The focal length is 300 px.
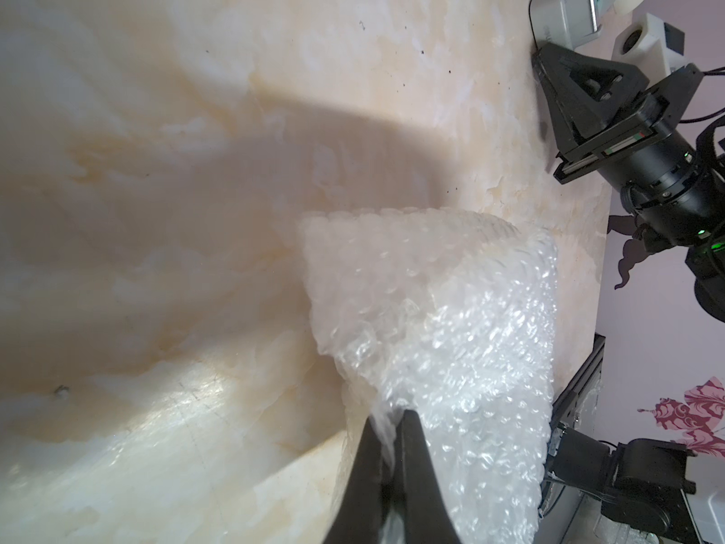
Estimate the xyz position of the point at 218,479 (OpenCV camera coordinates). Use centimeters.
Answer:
(-5.6, 7.6, 12.5)

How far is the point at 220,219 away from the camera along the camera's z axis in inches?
4.35

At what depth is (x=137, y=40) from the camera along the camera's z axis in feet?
0.294

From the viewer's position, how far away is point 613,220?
546mm

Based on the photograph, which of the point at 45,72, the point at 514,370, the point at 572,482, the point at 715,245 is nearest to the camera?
the point at 45,72

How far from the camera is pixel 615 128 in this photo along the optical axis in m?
0.215

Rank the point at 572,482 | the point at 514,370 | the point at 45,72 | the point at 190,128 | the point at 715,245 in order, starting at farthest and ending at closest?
the point at 572,482, the point at 715,245, the point at 514,370, the point at 190,128, the point at 45,72

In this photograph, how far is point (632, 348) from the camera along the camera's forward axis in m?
0.568

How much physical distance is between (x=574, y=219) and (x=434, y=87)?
31.4cm

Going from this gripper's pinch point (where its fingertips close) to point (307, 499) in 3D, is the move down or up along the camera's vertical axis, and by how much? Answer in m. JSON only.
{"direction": "down", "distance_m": 0.057}

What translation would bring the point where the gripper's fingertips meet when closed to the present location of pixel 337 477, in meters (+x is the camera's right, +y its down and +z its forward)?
(-0.020, 0.050, 0.063)

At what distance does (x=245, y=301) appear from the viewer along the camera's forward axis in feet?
0.397

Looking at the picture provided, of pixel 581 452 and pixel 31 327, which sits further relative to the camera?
pixel 581 452

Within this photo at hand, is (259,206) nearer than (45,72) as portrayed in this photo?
No

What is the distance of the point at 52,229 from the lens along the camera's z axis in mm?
86

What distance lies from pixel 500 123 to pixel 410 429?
22.5 centimetres

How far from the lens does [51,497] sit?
95 mm

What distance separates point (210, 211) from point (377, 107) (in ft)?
0.296

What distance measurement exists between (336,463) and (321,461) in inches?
0.44

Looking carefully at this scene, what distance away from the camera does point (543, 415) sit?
14.0cm

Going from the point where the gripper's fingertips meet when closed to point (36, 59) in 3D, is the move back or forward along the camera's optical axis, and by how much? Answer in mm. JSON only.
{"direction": "back", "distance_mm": 17}

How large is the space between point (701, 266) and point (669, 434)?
0.543 metres

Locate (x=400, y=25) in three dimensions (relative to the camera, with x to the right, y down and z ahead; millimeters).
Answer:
(20, -117, 149)

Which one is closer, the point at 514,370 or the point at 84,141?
the point at 84,141

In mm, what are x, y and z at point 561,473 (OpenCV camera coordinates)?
(257, 243, 377)

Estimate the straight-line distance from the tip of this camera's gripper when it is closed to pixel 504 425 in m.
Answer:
0.059

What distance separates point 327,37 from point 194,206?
84 mm
